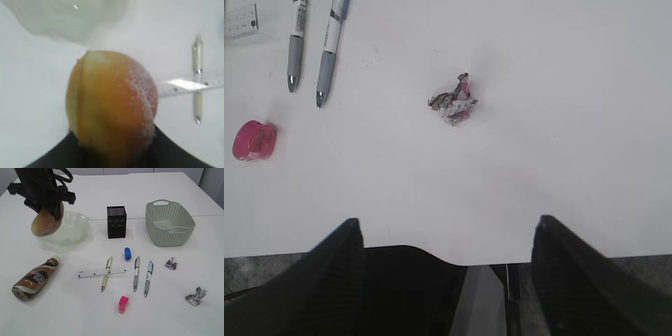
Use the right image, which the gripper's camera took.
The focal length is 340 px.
Question: To grasp the pink sharpener seen at (x=254, y=139), what opening width is needed? I need it in cm. Digits only.
Answer: 3.9

